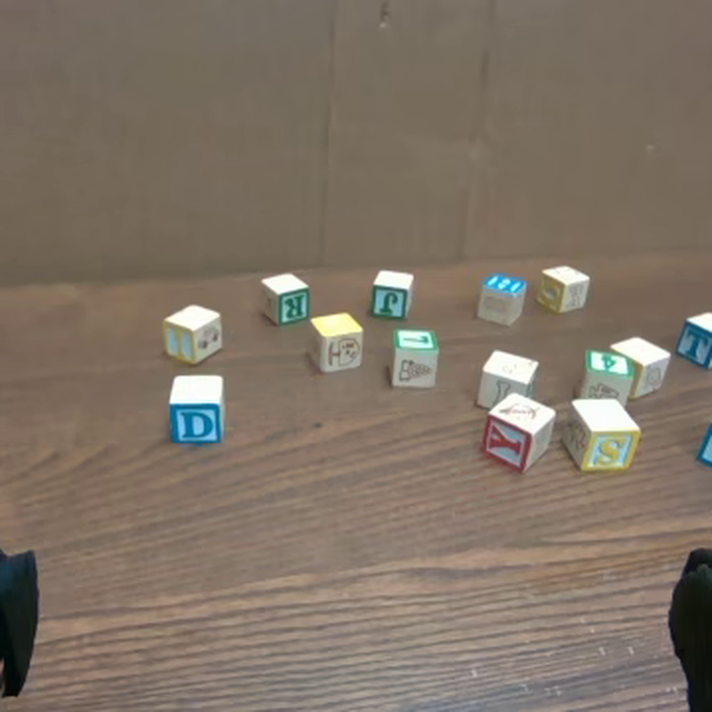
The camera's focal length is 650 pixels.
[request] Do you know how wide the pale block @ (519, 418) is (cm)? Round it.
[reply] About 4 cm.
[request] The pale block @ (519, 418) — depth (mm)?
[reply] That's 372 mm.
